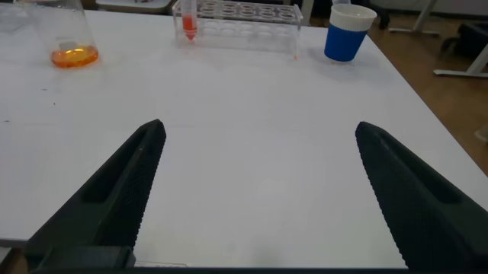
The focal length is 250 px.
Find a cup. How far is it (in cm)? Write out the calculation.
Position in the image: (353, 17)
Edge pixels: (328, 29), (364, 36)
Span in the image = √((364 − 328)² + (36 − 29)²) = 37 px
Physical span ≈ 6.4 cm
Depth = focal length × physical span / span in the image = 250 × 6.4 / 37 = 43.2 cm
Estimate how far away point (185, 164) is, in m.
0.288
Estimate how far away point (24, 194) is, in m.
0.246
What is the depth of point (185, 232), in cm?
23.0
